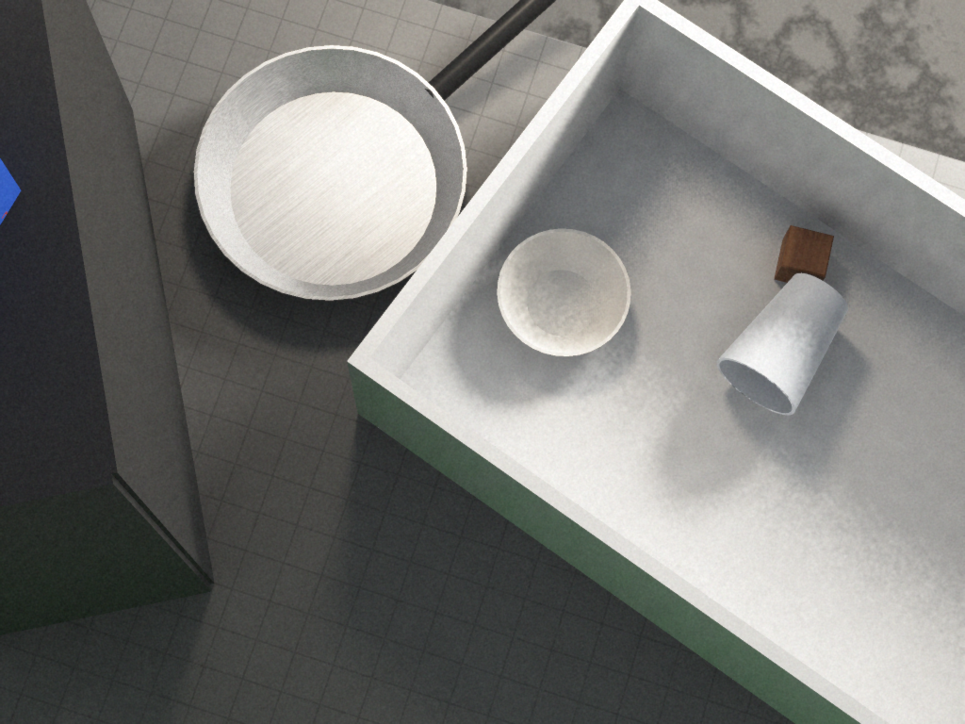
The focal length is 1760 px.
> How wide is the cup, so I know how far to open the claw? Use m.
About 0.07 meters.
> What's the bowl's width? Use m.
About 0.12 meters.
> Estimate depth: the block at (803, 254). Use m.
About 1.54 meters.
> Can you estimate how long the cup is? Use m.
About 0.12 meters.
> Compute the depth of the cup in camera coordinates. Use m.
About 1.48 meters.
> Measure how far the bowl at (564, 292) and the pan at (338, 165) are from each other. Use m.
About 0.24 meters.
